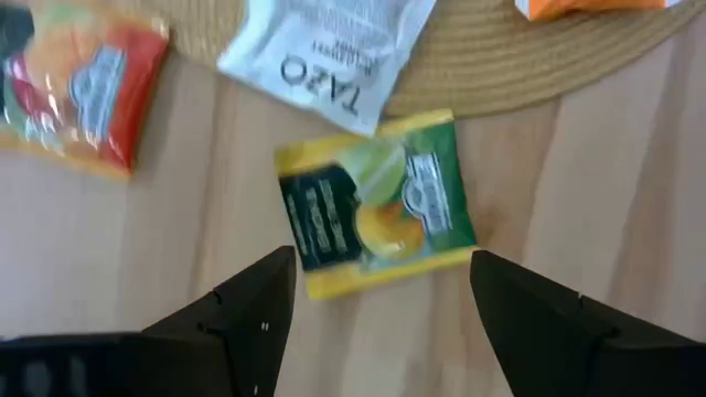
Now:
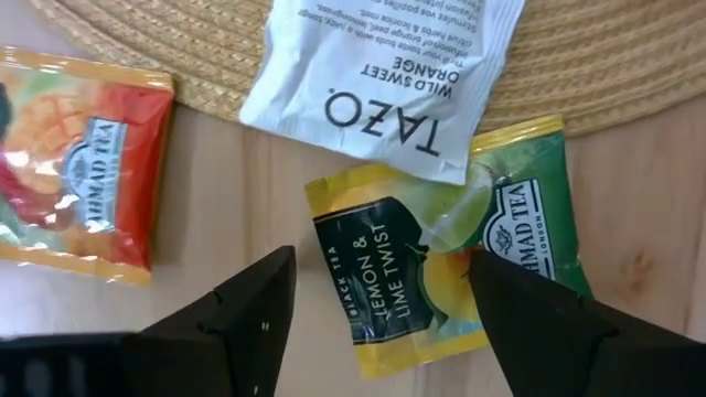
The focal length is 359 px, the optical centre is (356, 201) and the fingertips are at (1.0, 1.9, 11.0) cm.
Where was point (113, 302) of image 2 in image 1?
[93, 194]
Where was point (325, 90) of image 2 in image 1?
[283, 54]
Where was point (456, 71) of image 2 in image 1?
[375, 55]
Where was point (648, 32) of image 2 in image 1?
[510, 53]
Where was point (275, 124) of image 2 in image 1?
[243, 74]
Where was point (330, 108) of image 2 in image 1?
[284, 67]
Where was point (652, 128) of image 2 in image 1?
[508, 120]
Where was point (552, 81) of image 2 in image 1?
[443, 75]
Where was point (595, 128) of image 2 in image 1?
[471, 114]
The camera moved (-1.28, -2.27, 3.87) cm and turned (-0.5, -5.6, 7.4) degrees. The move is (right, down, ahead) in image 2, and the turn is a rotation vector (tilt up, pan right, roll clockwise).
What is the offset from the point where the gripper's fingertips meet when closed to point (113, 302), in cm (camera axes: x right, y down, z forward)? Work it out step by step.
In image 1: (93, 194)
Lens distortion: small
With the camera's turn undone = (93, 194) rotated by (0.5, 5.6, -7.4) degrees = (144, 221)
Shift in y = 221 - 302 = -81 px
Pixels from centre = 221 - 201 = 20 px
Depth = (focal length × move down - pixels from centre × move ahead) / shift = (359 × (-2.27) - 20 × 3.87) / (-81) = (-814.93 - 77.4) / (-81) = -892.33 / (-81) = 11.0 cm
Right of the camera ≈ -7.6 cm
Down from the camera ≈ 3.1 cm
From the fingertips = (right, down, depth) - fingertips = (-7.6, 3.1, 11.0) - (1.0, 1.9, 11.0) = (-8.6, 1.2, 0.0) cm
Would the fingertips close on that exact spot? no
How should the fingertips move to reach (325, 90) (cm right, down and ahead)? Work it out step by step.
In image 1: (283, 54)
Lens distortion: small
With the camera's turn undone = (283, 54) rotated by (0.5, 5.6, -7.4) degrees = (301, 61)
Shift in y = 61 - 90 = -29 px
Pixels from centre = 61 - 201 = -140 px
Depth = (focal length × move down - pixels from centre × move ahead) / shift = (359 × (-2.27) - (-140) × 3.87) / (-29) = (-814.93 - (-541.8)) / (-29) = -273.13 / (-29) = 9.4 cm
Right of the camera = (x - centre x) × depth / focal length = (325 - 356) × 9.4 / 359 = -0.8 cm
Down from the camera = (y - centre y) × depth / focal length = (90 - 201) × 9.4 / 359 = -2.9 cm
From the fingertips = (right, down, depth) - fingertips = (-0.8, -2.9, 9.4) - (1.0, 1.9, 11.0) = (-1.8, -4.8, -1.6) cm
Would the fingertips close on that exact spot? no
